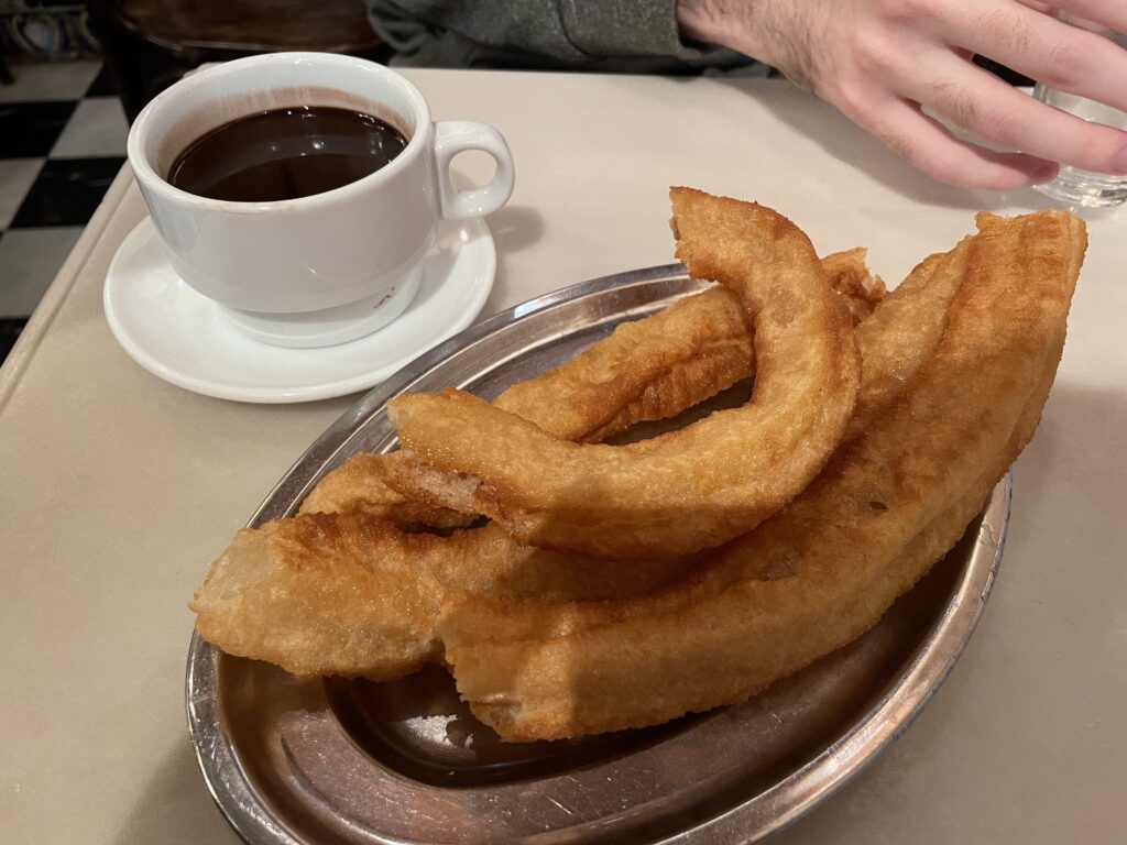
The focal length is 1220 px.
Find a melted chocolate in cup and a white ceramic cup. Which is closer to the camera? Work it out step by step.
Melted chocolate in cup: pixel (285, 153), depth: about 41.8 cm
White ceramic cup: pixel (317, 232), depth: about 37.9 cm
Depths: 37.9 < 41.8
Answer: white ceramic cup
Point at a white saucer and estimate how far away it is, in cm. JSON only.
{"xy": [275, 370], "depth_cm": 40.8}
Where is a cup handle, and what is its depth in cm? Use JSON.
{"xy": [461, 143], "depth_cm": 41.4}
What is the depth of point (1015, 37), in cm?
42.9
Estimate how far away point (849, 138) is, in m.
0.51
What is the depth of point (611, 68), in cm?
57.3
